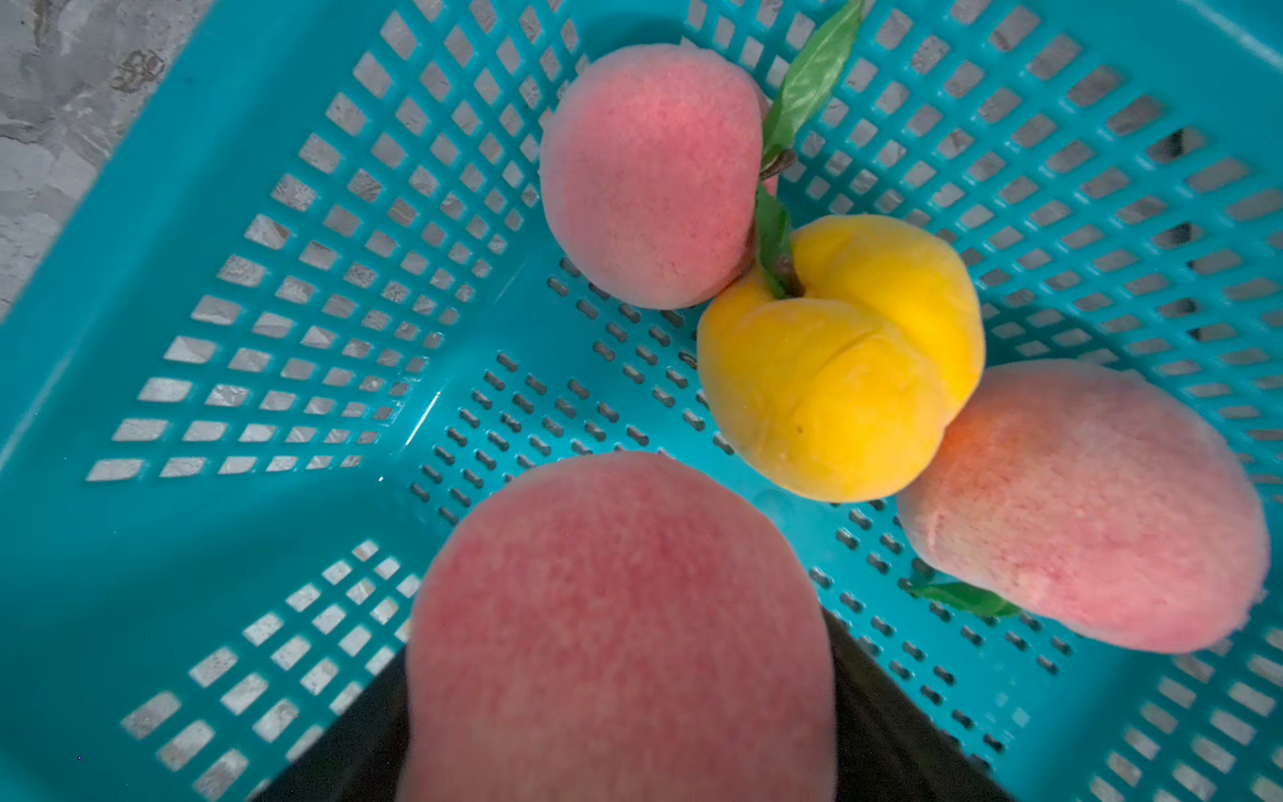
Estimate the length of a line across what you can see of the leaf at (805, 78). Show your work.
Physical size ≈ 1.4 cm
Opposite edges: (789, 69), (831, 93)
Apparent size = √((831 − 789)² + (93 − 69)²) = 48 px
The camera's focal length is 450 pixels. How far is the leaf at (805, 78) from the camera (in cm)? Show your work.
Distance from the camera = focal length × physical size ÷ apparent size = 450 × 1.4 ÷ 48 = 13.1 cm
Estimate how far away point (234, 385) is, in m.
0.117
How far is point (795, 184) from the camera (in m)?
0.170
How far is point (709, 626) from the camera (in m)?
0.063
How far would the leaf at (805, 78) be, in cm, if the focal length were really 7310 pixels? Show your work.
Distance from the camera = focal length × physical size ÷ apparent size = 7310 × 1.4 ÷ 48 = 213.2 cm
